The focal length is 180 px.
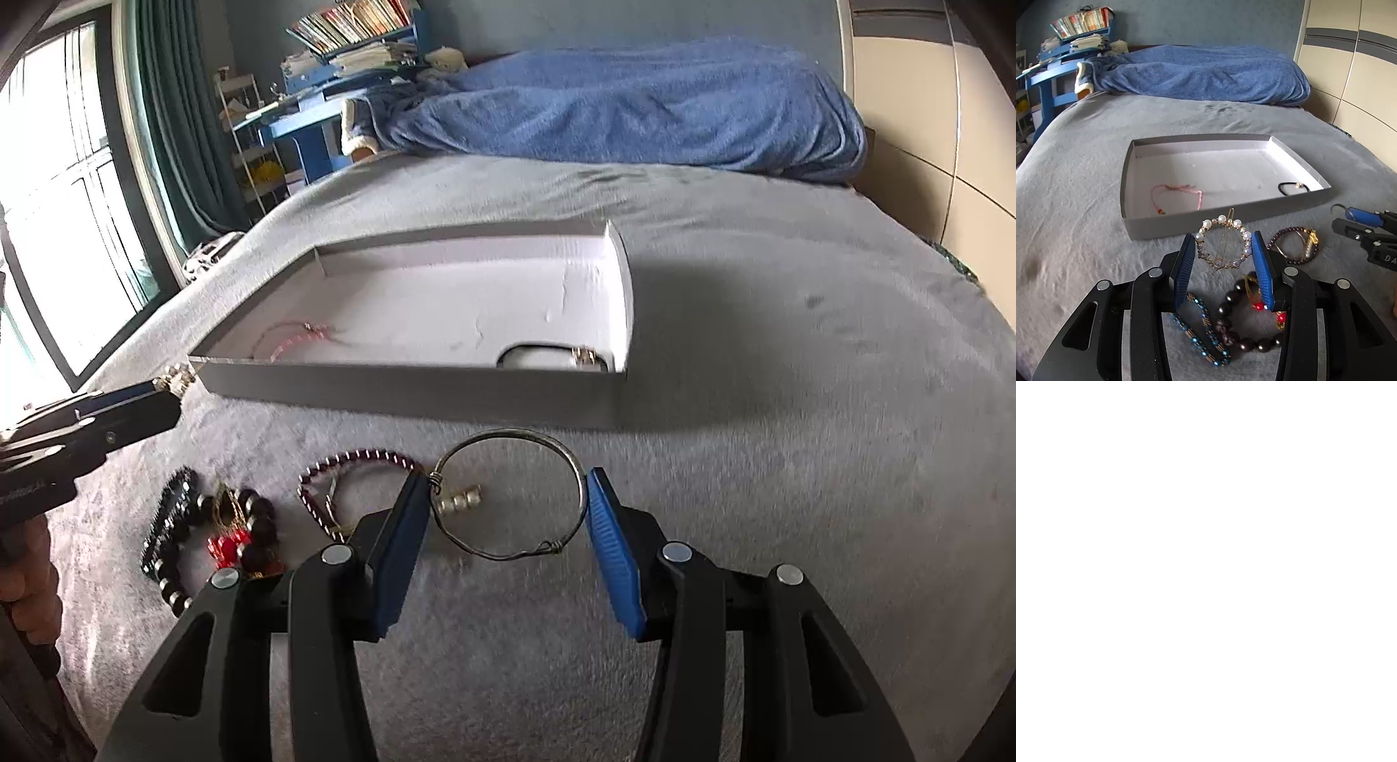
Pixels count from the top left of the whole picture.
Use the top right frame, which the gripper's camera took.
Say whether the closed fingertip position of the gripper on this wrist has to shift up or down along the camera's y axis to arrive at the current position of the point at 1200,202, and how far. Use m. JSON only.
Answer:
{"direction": "up", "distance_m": 0.022}

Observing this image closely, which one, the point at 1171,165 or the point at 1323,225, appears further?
the point at 1171,165

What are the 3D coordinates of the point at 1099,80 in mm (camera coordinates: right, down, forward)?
(-581, -572, 690)

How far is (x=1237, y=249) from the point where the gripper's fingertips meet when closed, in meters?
0.066

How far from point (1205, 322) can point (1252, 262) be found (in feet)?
0.261

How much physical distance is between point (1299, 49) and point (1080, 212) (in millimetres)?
2369

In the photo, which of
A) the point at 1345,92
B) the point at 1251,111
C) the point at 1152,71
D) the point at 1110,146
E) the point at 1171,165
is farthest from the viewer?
the point at 1345,92

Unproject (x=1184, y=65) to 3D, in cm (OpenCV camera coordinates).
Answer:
(-14.4, -70.2, 83.7)

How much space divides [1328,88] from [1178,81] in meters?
1.387

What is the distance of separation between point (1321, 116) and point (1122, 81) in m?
1.667

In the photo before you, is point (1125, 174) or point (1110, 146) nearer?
point (1125, 174)

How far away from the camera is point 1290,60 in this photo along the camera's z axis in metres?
0.874

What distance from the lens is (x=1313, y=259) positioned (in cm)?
17.5

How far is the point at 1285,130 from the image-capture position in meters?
0.555

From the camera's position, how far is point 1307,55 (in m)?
1.316

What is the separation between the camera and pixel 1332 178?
0.336 meters

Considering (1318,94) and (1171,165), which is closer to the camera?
(1171,165)

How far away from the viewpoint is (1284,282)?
66 mm

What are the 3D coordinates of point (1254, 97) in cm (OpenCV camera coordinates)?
(25.7, -51.8, 87.9)

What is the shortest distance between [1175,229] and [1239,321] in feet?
0.364

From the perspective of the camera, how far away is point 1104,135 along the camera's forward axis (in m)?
0.391

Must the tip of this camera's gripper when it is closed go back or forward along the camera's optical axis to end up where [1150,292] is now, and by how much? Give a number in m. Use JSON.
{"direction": "back", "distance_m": 0.068}

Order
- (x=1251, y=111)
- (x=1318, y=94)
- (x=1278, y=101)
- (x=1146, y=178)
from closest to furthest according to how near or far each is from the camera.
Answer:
(x=1146, y=178), (x=1251, y=111), (x=1278, y=101), (x=1318, y=94)

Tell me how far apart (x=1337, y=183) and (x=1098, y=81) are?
1090mm

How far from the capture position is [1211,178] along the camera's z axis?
0.928 ft

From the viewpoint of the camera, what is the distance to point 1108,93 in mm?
737

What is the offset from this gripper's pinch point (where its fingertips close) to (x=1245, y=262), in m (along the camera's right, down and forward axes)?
(0.027, 0.038, 0.045)
